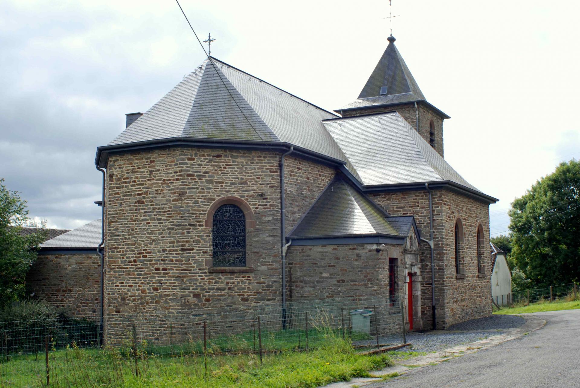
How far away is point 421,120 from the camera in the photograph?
91.8 feet

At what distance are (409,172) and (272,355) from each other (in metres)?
11.0

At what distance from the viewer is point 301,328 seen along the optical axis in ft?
46.7

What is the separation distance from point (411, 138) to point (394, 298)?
762 centimetres

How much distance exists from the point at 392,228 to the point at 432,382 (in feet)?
29.3

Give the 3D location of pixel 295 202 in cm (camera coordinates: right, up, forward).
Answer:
(18, -25, 1730)

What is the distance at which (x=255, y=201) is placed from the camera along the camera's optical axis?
16.3 m

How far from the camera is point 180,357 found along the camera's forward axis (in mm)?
11703

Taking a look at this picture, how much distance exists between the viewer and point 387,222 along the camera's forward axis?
1803 cm

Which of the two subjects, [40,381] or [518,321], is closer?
[40,381]

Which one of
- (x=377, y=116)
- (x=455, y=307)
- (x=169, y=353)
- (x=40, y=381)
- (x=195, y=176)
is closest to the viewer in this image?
(x=40, y=381)

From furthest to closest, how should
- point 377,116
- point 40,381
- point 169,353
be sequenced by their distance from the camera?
1. point 377,116
2. point 169,353
3. point 40,381

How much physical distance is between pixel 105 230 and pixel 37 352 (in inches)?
303

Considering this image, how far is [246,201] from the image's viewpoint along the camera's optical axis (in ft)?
53.1

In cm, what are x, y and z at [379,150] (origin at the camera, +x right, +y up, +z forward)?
(347, 168, 2167)

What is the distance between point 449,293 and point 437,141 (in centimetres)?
1275

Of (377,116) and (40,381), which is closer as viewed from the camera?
(40,381)

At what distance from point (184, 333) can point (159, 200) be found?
12.3ft

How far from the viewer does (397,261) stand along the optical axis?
668 inches

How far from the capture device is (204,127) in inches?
635

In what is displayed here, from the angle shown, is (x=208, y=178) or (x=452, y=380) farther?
(x=208, y=178)

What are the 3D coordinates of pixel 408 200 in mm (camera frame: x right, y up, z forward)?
(4157, -232, 19500)

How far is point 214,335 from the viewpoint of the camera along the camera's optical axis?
1509cm
